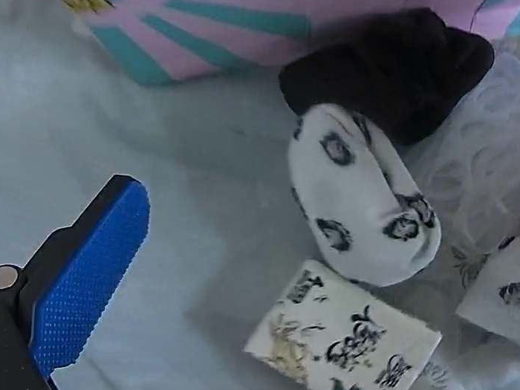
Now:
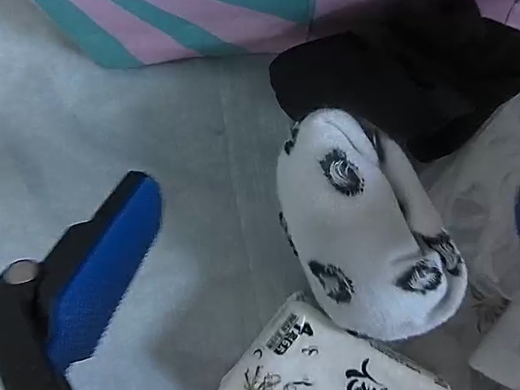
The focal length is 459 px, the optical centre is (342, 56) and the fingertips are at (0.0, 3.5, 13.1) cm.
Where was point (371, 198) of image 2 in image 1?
[361, 167]
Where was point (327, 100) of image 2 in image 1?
[324, 97]
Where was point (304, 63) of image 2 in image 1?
[306, 71]
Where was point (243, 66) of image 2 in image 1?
[257, 77]
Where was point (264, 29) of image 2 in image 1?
[271, 45]
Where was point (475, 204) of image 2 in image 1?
[453, 179]
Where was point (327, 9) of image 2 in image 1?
[321, 25]
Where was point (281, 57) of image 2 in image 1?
[287, 68]
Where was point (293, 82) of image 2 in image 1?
[297, 86]
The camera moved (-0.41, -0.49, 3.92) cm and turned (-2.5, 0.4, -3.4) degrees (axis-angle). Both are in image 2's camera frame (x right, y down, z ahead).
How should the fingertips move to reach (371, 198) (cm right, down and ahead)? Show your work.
Same point in image 1: (361, 167)
Lens distortion: small
With the camera's turn undone = (361, 167) rotated by (2.5, -0.4, 3.4) degrees = (352, 147)
Parallax in y = 147 - 198 = -51 px
Pixels from centre = 147 - 56 = 91 px
Depth = (focal length * move down - pixels from centre * move ahead) / parallax = (459 * (-0.49) - 91 * 3.92) / (-51) = (-224.91 - 356.72) / (-51) = -581.63 / (-51) = 11.4 cm
Right of the camera ~ 0.8 cm
Down from the camera ~ 3.7 cm
Offset = (right, down, depth) - fingertips = (0.8, 3.7, 11.4) - (0.0, 3.5, 13.1) = (0.8, 0.2, -1.7) cm
Would closing now pinch that exact spot? yes
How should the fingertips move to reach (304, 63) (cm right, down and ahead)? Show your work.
Same point in image 1: (306, 71)
Lens distortion: small
With the camera's turn undone = (306, 71) rotated by (2.5, -0.4, 3.4) degrees = (303, 49)
Parallax in y = 49 - 63 = -14 px
Pixels from centre = 49 - 56 = -7 px
Depth = (focal length * move down - pixels from centre * move ahead) / parallax = (459 * (-0.49) - (-7) * 3.92) / (-14) = (-224.91 - (-27.44)) / (-14) = -197.47 / (-14) = 14.1 cm
Right of the camera = (x - centre x) * depth / focal length = (304 - 342) * 14.1 / 459 = -1.2 cm
Down from the camera = (y - centre y) * depth / focal length = (63 - 56) * 14.1 / 459 = 0.2 cm
Offset = (right, down, depth) - fingertips = (-1.2, 0.2, 14.1) - (0.0, 3.5, 13.1) = (-1.2, -3.3, 1.0) cm
Would closing now pinch that exact spot? no
